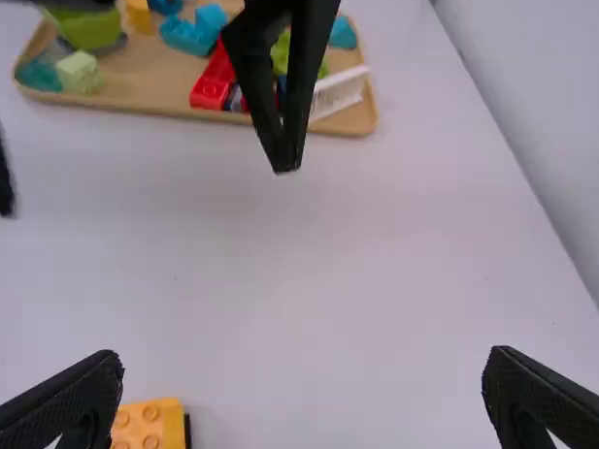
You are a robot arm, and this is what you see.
Q1. From the camera, how far is the spot at pixel (451,396), in centimetres? Format: JSON
A1. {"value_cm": 28.3}

Q2. From the camera, how far is the spot at pixel (255,279), in centimetres? Format: JSON
A2. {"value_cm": 30.9}

Q3. From the camera, how far is the spot at pixel (449,83), in centimetres? Format: JSON
A3. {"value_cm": 53.9}

Q4. From the camera, how far is the spot at pixel (286,380), in centimetres? Format: JSON
A4. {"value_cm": 26.8}

Q5. From the camera, how far is the spot at pixel (203,310), in centimetres? Format: JSON
A5. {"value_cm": 28.6}

Q6. From the camera, how far is the spot at pixel (55,95), in centimetres? Format: JSON
A6. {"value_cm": 36.5}

Q7. Calculate the distance from the spot at pixel (451,396) to the spot at pixel (286,380). Measure in centimetres. Format: JSON
A7. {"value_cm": 12.7}

Q8. What's the depth of the spot at pixel (410,81) in this frame, in centimetres? Format: JSON
A8. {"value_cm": 52.1}

